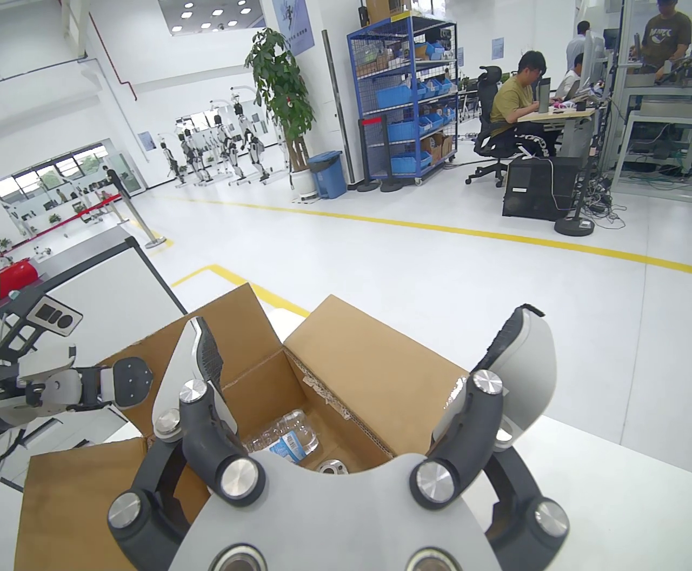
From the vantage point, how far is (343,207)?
3.158 meters

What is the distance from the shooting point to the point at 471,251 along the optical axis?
6.250 feet

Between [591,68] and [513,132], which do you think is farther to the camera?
[513,132]

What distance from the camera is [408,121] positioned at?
308.8 cm

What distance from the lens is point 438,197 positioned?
9.383ft

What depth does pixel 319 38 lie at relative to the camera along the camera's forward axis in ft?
9.044

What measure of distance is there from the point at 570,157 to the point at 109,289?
3019 mm

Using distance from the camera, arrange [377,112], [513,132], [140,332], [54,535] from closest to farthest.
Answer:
[54,535] < [140,332] < [513,132] < [377,112]

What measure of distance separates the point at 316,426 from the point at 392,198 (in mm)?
3063

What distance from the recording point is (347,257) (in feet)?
7.169

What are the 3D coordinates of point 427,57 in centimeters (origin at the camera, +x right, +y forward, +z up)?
(114.2, 303.4, 295.9)

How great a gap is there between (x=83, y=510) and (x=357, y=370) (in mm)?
330

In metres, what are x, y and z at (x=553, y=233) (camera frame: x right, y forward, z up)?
(1.602, 1.846, 0.447)

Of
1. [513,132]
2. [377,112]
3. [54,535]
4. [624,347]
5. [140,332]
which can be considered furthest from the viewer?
[377,112]

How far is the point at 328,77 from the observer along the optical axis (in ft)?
9.659

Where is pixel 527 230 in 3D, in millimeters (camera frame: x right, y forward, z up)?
(1486, 1963, 496)

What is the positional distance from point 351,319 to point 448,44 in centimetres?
481.9

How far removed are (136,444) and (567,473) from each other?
59.4cm

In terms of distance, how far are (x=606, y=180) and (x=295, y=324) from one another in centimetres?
318.0

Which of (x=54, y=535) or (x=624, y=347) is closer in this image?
(x=54, y=535)

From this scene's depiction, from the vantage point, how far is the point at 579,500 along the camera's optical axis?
1.025 ft

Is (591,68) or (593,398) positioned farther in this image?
(591,68)

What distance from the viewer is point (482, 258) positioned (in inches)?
70.76
